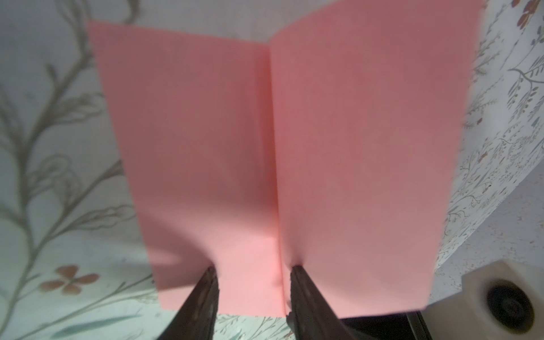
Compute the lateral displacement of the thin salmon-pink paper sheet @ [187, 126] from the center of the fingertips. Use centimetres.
Left: 2.0 cm.

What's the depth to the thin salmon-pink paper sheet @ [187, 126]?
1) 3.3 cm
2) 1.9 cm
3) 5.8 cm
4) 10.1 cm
3) 5.8 cm

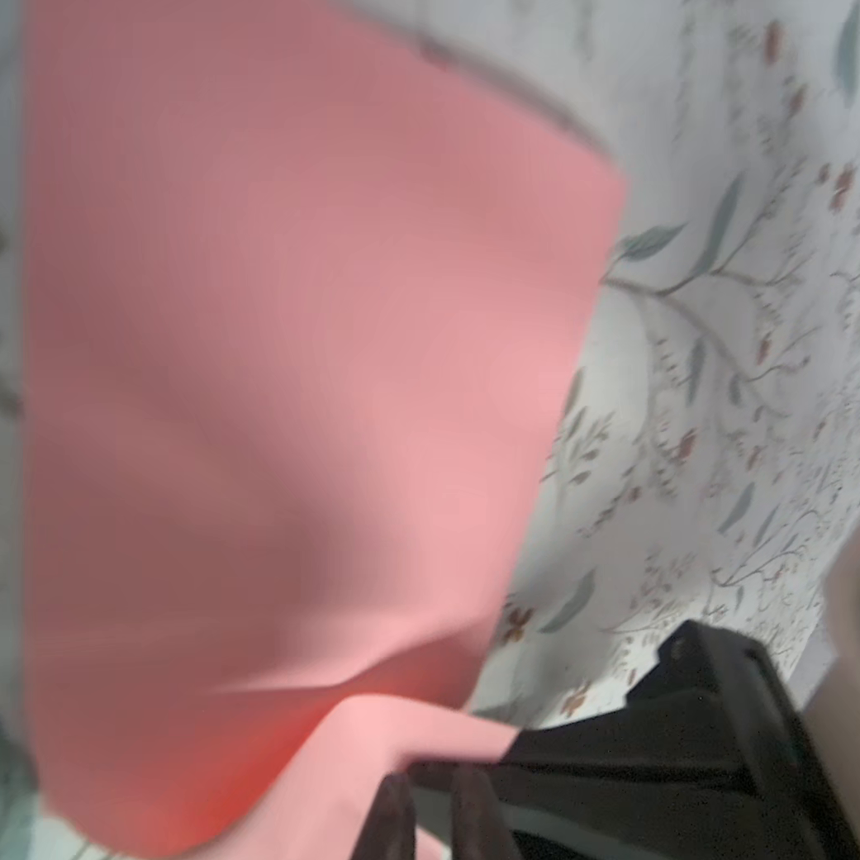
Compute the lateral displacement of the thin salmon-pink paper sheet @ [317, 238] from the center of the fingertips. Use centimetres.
Left: 1.6 cm.

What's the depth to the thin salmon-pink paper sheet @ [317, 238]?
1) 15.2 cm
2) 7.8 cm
2) 7.8 cm

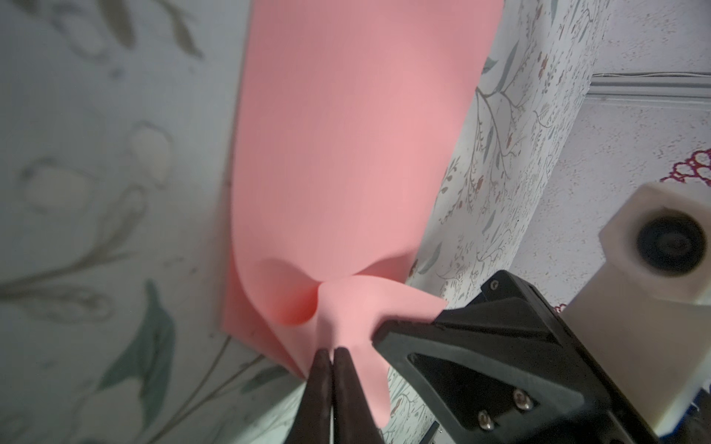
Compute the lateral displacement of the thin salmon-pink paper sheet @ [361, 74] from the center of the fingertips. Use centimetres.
Right: 0.8 cm.

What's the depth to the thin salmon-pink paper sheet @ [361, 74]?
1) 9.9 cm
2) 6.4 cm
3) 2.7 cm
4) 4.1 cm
2) 6.4 cm

